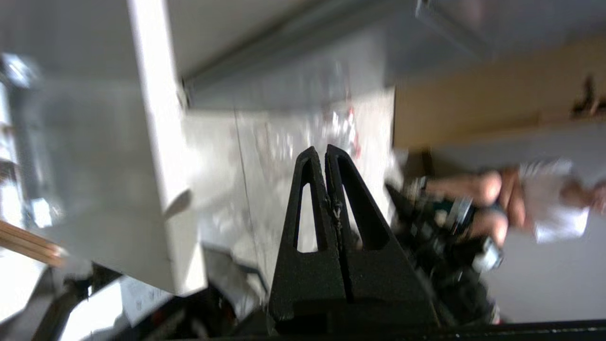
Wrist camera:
Q1. What depth does the camera see the spot at pixel 285,169 at in metres?
A1. About 1.34 metres.

